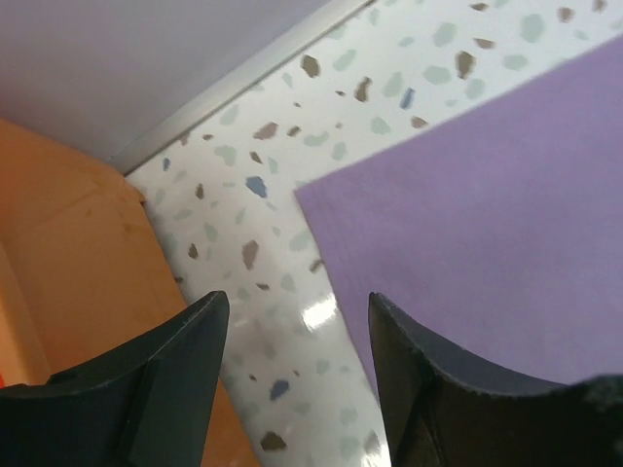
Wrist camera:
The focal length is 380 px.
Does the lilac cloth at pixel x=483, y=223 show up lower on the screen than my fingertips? Nope.
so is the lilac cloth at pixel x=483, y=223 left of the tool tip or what Nope.
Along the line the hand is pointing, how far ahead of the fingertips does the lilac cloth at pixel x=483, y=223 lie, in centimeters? Roughly 9.7 cm.
